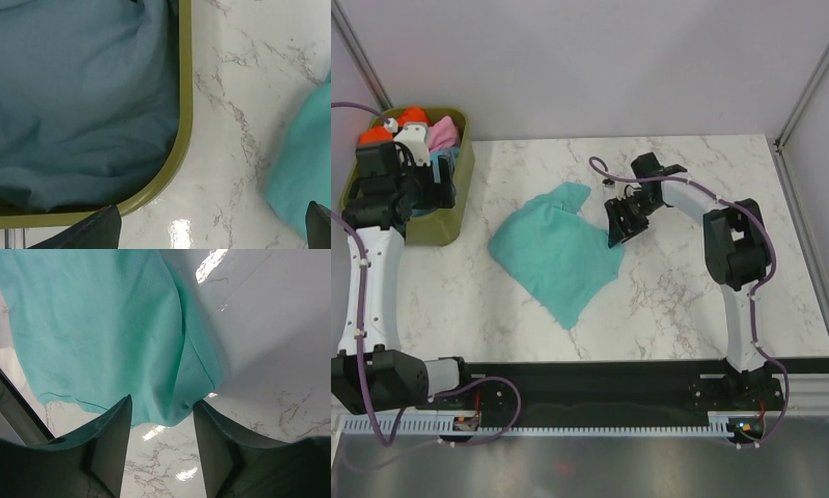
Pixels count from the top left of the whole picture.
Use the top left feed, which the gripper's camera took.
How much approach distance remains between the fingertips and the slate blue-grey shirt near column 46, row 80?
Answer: 6.3 inches
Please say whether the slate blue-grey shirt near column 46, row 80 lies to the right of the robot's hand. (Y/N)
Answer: N
